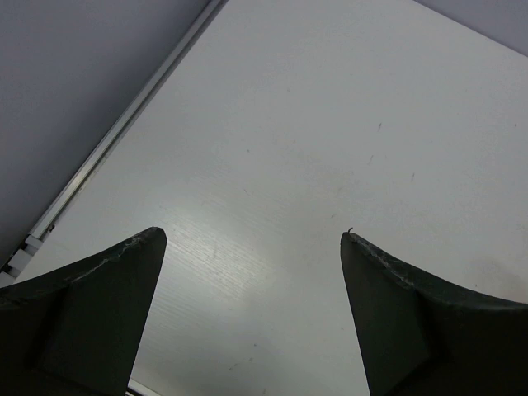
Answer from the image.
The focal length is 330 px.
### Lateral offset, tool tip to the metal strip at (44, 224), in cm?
26.0 cm to the left.

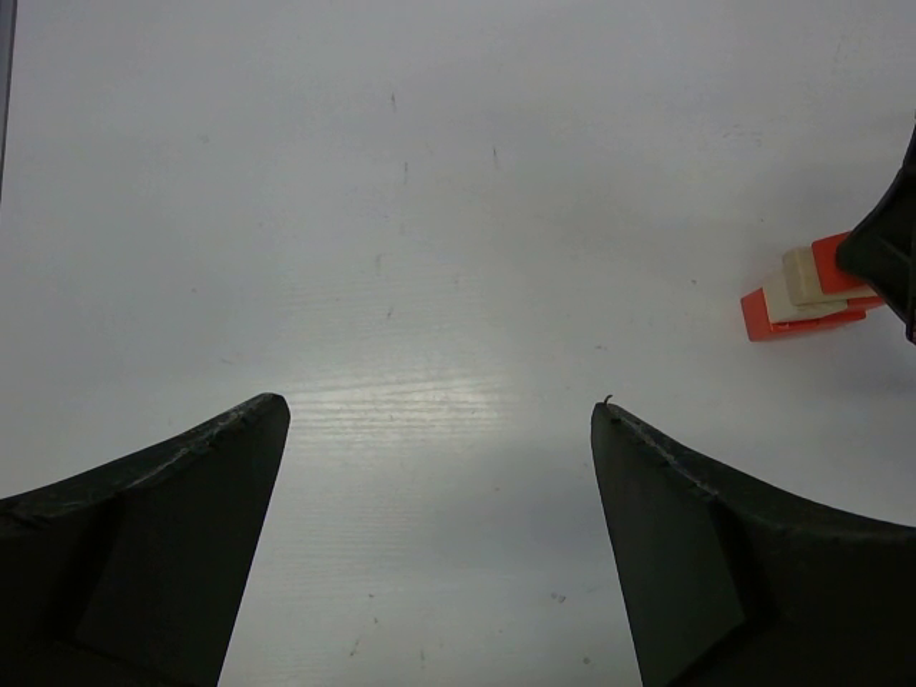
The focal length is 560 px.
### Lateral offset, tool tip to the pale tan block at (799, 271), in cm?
18.9 cm to the right.

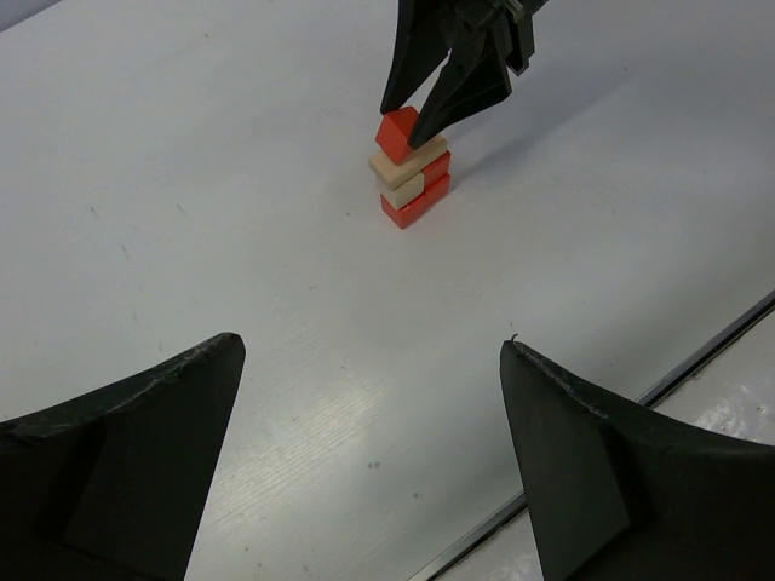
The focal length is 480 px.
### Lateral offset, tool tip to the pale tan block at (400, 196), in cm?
1.5 cm to the right.

